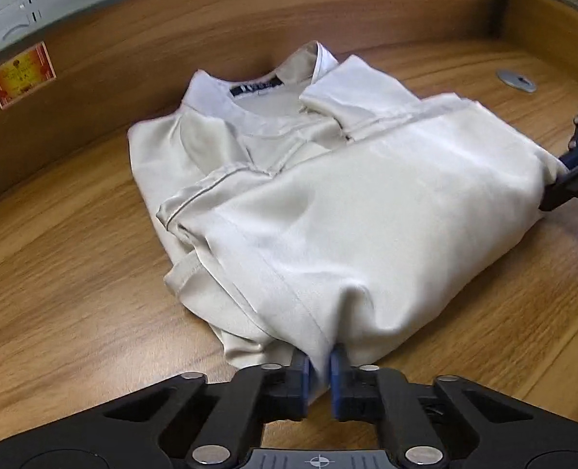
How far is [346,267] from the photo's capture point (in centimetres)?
14.9

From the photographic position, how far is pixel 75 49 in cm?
25.3

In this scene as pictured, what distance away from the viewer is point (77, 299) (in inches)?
8.08

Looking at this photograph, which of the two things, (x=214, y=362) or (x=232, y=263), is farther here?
(x=214, y=362)

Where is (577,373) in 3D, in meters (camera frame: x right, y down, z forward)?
(0.166, 0.079, 0.145)

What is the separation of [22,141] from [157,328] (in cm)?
25.4

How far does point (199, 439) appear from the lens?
6.2 cm

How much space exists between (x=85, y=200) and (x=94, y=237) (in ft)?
0.16

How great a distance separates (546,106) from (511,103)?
2.53 inches

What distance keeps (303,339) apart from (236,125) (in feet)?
0.72

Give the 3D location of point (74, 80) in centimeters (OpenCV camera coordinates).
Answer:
(-20.5, -14.6, 27.1)

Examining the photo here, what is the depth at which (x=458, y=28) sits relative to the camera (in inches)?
18.27

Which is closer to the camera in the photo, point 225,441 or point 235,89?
point 225,441

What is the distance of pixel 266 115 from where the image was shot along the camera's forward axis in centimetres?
31.3

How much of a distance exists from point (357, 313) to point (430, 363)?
62 millimetres

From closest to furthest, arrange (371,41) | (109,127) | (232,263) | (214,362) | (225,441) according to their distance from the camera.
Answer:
1. (225,441)
2. (232,263)
3. (214,362)
4. (109,127)
5. (371,41)

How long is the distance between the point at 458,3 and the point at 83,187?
1.845 feet

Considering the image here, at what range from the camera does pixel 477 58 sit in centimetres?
43.2

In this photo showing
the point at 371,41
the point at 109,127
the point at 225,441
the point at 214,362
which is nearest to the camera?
the point at 225,441

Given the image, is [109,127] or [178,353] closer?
[178,353]

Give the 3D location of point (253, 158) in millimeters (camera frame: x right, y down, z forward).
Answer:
(-26, -56, 261)

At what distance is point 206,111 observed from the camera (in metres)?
0.30

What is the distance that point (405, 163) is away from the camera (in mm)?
176
